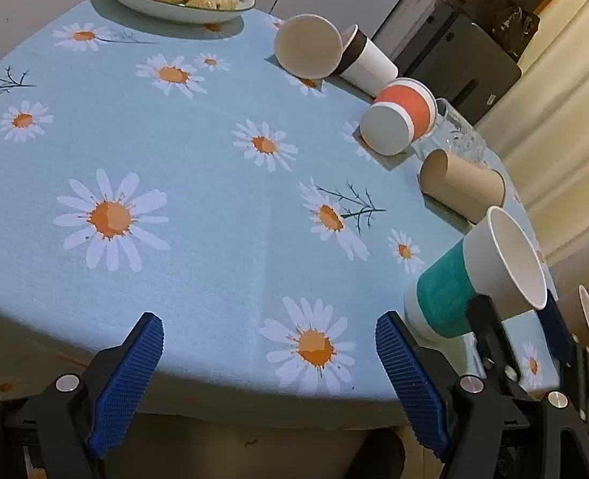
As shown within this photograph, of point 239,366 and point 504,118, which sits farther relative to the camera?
point 504,118

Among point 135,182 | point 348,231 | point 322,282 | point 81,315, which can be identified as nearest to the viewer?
point 81,315

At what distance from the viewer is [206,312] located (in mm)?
159

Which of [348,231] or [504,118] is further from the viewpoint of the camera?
[504,118]

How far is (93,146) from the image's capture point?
0.173 metres

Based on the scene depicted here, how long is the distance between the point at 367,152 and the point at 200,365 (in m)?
0.259

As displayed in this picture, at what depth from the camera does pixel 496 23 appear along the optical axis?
0.857 m

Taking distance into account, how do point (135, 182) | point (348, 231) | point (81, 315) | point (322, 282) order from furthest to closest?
point (348, 231)
point (322, 282)
point (135, 182)
point (81, 315)

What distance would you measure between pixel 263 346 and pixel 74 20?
0.348 m

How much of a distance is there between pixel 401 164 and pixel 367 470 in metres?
0.547

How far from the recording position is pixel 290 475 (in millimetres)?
487

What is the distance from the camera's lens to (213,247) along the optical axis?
181 millimetres

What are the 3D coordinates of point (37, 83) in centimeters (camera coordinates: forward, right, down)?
(17.0, -18.9, -11.6)

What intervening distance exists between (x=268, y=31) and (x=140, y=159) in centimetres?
31.1

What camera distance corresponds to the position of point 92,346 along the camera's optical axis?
4.83 inches

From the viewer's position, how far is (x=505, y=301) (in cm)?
16.4

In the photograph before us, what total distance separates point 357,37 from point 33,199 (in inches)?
14.65

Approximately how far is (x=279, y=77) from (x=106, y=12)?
211mm

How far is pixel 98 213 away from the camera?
0.155m

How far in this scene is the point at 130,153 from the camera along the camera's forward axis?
18.5 centimetres

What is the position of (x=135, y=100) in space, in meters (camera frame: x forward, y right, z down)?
(0.209, -0.116, -0.103)

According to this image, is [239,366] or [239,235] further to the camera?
[239,235]

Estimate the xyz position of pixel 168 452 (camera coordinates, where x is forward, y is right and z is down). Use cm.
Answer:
(41.8, -19.3, 34.0)
